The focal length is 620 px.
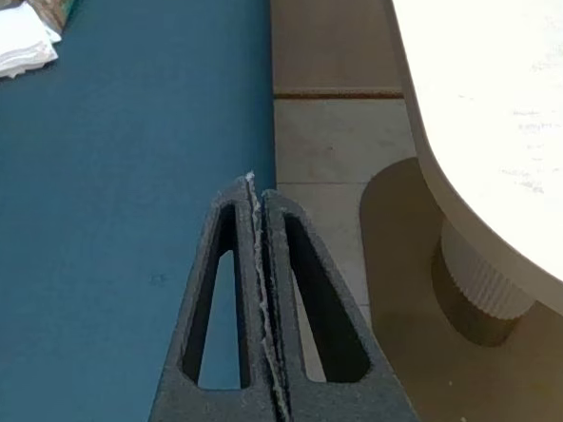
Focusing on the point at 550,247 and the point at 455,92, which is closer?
the point at 550,247

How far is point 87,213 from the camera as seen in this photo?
2.503ft

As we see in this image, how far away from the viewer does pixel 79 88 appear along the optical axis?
37.26 inches

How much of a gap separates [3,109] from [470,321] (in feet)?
2.830

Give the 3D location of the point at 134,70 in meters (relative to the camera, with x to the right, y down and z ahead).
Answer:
(-0.238, -0.227, 0.983)

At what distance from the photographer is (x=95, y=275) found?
69.6 cm

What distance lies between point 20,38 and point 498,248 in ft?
2.889

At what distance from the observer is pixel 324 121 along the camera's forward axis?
166.0 cm

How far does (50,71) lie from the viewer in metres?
0.974

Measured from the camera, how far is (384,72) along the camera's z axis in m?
1.693

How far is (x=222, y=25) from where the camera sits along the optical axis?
1.081 meters

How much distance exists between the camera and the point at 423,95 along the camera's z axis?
0.423 meters

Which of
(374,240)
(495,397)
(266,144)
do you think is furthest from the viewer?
(374,240)

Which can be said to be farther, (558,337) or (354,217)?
(354,217)

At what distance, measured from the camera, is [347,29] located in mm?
1617

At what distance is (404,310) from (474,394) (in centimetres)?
19.3

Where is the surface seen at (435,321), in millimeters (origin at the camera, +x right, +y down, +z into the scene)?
(281, 207, 1199)

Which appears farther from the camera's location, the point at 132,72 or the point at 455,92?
the point at 132,72

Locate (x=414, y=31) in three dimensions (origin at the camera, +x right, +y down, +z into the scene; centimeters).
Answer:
(9.6, -13.2, 47.6)

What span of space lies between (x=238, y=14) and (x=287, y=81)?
634mm

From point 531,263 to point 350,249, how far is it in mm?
1029

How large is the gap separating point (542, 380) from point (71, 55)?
0.979 m

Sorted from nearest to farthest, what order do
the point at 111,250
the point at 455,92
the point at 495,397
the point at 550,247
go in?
the point at 550,247, the point at 455,92, the point at 111,250, the point at 495,397
